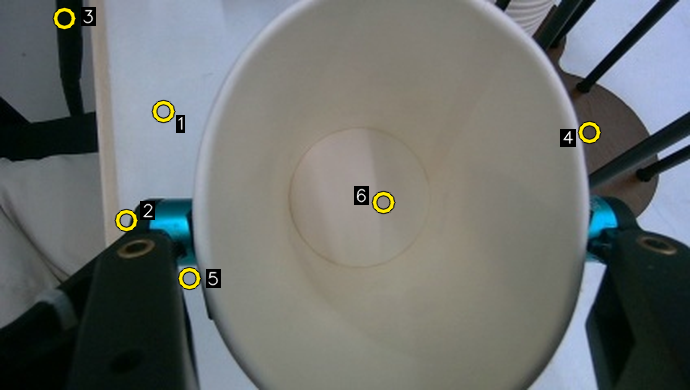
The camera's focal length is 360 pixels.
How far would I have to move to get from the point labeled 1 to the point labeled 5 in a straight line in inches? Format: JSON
{"answer_in": 4.3}
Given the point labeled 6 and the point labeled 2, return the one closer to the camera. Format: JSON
{"answer": "point labeled 6"}
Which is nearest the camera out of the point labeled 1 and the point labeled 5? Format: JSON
{"answer": "point labeled 5"}
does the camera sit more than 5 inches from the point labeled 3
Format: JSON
{"answer": true}
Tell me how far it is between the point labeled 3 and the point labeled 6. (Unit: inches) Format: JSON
{"answer_in": 12.4}
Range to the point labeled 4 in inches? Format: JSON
{"answer_in": 8.4}
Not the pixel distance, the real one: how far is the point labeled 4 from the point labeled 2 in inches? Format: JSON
{"answer_in": 10.8}
